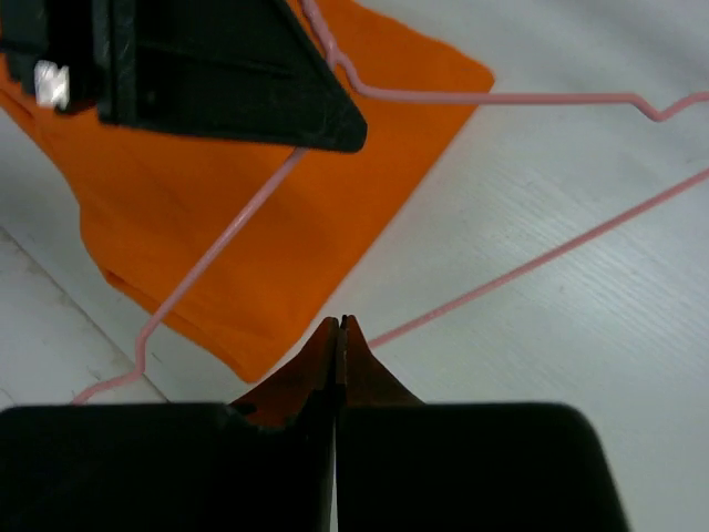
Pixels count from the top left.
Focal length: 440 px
Q: Find which of pixel (535, 265) and pixel (101, 389) lies farther from the camera. Answer in a sentence.
A: Pixel (101, 389) is the more distant one.
Q: What's the camera depth reading for pixel (519, 256)? Answer in a sentence.
A: The depth is 296 millimetres.
Q: What is the range offset of pixel (27, 330) behind pixel (339, 350)? Tell me briefly.
A: Just about 253 millimetres.
Q: What is the depth value of pixel (296, 377)? Tell me briefly.
A: 92 millimetres from the camera.
Q: At what distance from the camera does pixel (583, 89) appear? Tell me briefly.
A: Roughly 297 millimetres from the viewpoint.
